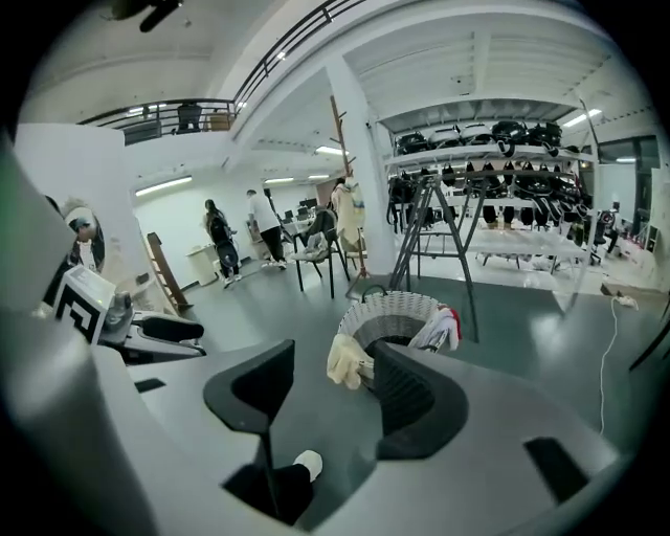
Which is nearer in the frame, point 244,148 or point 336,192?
point 336,192

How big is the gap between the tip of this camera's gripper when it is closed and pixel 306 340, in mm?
1105

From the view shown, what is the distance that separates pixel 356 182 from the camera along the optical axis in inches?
43.52

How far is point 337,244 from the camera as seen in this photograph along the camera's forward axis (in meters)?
1.527

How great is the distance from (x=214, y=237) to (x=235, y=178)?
2249mm

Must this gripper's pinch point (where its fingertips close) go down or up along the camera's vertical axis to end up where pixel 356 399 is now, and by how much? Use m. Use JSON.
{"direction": "down", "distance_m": 0.603}

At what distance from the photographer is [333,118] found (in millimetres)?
2479

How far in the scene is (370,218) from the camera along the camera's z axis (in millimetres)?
1485

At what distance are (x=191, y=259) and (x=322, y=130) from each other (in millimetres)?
4006

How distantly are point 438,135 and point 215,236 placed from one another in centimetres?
323.0

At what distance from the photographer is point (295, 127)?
2.565 meters

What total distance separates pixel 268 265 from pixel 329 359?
9.461ft

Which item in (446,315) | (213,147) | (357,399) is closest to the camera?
(446,315)

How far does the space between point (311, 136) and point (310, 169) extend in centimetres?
151.0

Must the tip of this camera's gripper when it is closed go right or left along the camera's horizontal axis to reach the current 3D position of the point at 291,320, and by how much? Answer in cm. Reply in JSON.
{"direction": "left", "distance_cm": 37.4}

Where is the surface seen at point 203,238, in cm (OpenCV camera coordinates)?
(-309.5, -62.9, 307.4)

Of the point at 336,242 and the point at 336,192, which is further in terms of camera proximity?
the point at 336,242

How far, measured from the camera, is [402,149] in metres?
1.149

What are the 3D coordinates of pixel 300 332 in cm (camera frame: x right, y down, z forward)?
(-26.5, 53.1, 116.9)

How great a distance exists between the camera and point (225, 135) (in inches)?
84.56

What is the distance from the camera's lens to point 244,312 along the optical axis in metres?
1.603

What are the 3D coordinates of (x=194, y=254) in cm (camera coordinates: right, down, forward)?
(-290.5, -20.4, 262.7)

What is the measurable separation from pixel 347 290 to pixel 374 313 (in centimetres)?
84.1

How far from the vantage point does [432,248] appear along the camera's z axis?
831 mm

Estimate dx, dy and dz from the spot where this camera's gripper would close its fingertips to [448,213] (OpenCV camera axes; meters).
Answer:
(0.487, -0.272, 0.458)

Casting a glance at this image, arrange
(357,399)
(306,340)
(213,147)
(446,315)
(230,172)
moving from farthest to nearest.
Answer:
(230,172)
(213,147)
(306,340)
(357,399)
(446,315)

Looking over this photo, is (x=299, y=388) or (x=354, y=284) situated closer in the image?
(x=299, y=388)
